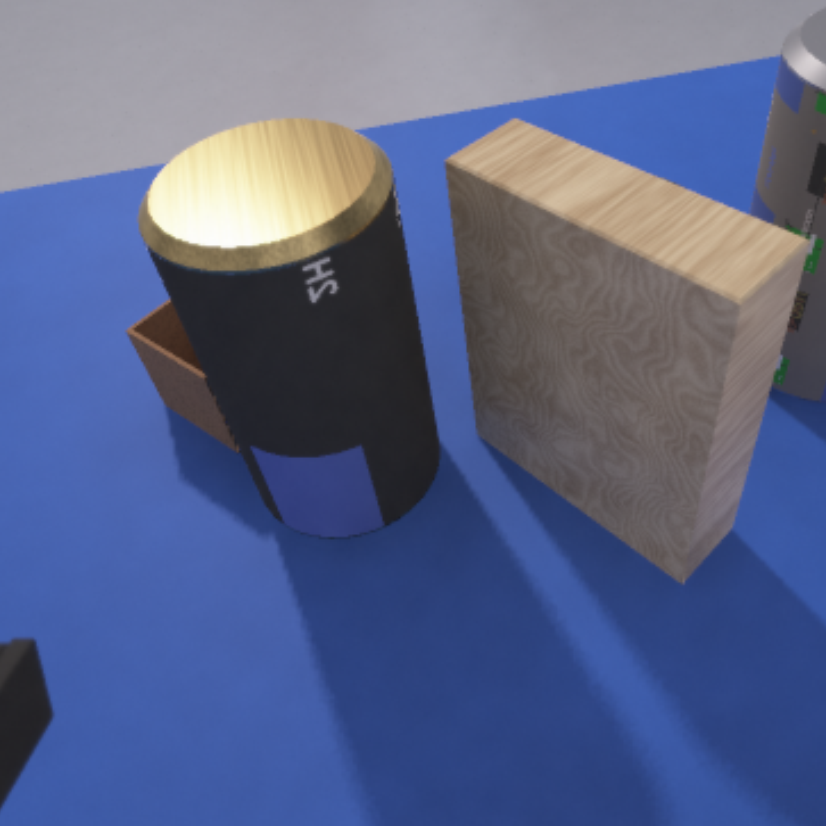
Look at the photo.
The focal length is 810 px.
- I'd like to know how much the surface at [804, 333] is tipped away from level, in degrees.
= 90
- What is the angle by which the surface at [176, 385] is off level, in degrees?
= 90
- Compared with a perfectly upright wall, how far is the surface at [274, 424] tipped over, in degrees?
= 0
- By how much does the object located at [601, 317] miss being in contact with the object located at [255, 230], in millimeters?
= 14
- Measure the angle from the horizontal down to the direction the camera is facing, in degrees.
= 48
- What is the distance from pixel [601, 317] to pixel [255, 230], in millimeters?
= 87
